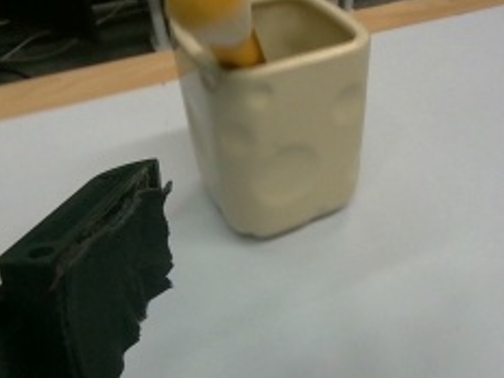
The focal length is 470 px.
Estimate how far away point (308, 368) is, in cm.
20.9
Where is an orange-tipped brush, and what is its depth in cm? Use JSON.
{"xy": [214, 3], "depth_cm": 15.5}
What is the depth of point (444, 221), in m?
0.274
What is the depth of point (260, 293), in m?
0.238
